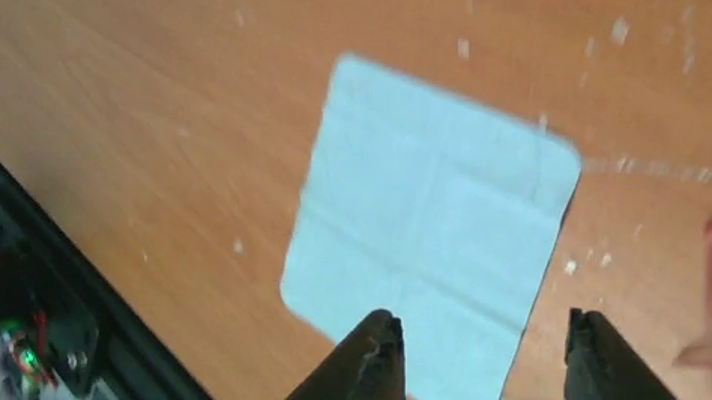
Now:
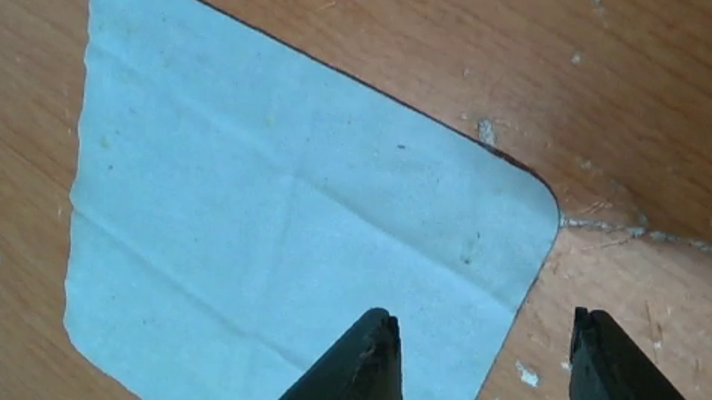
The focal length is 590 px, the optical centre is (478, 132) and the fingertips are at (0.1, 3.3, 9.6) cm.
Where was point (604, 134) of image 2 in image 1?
[601, 113]
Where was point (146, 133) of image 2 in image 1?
[353, 148]
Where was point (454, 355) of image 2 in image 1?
[526, 258]
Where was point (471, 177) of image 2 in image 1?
[534, 146]
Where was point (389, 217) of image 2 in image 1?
[491, 177]
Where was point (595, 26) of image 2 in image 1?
[591, 60]
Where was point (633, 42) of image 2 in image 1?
[609, 66]
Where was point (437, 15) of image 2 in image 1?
[517, 64]
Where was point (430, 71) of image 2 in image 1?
[513, 92]
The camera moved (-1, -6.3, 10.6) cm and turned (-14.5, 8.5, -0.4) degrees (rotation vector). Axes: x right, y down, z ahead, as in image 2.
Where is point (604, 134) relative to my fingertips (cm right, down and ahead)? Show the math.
Same point in image 1: (601, 113)
Lens distortion: small
Corrected for the turn = (601, 113) rotated by (14.5, -8.5, 0.4) degrees = (515, -39)
Parallax in y = -39 - 134 = -173 px
Pixels from centre = -39 - 132 = -171 px
Depth = (focal length * move down - pixels from centre * move ahead) / parallax = (590 * (-6.3) - (-171) * 10.6) / (-173) = (-3717 - (-1812.6)) / (-173) = -1904.4 / (-173) = 11.0 cm
Right of the camera = (x - centre x) * depth / focal length = (604 - 478) * 11.0 / 590 = 2.3 cm
Down from the camera = (y - centre y) * depth / focal length = (134 - 132) * 11.0 / 590 = 0.0 cm
From the fingertips = (right, down, depth) - fingertips = (2.3, 0.0, 11.0) - (0.1, 3.3, 9.6) = (2.2, -3.3, 1.4) cm
Between the fingers? no
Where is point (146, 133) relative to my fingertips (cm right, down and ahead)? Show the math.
Same point in image 1: (353, 148)
Lens distortion: small
Corrected for the turn = (353, 148) rotated by (14.5, -8.5, 0.4) degrees = (253, -8)
Parallax in y = -8 - 133 = -141 px
Pixels from centre = -8 - 132 = -140 px
Depth = (focal length * move down - pixels from centre * move ahead) / parallax = (590 * (-6.3) - (-140) * 10.6) / (-141) = (-3717 - (-1484)) / (-141) = -2233 / (-141) = 15.8 cm
Right of the camera ~ -9.0 cm
Down from the camera ~ 0.0 cm
From the fingertips = (right, down, depth) - fingertips = (-9.0, 0.0, 15.8) - (0.1, 3.3, 9.6) = (-9.1, -3.3, 6.2) cm
Between the fingers? no
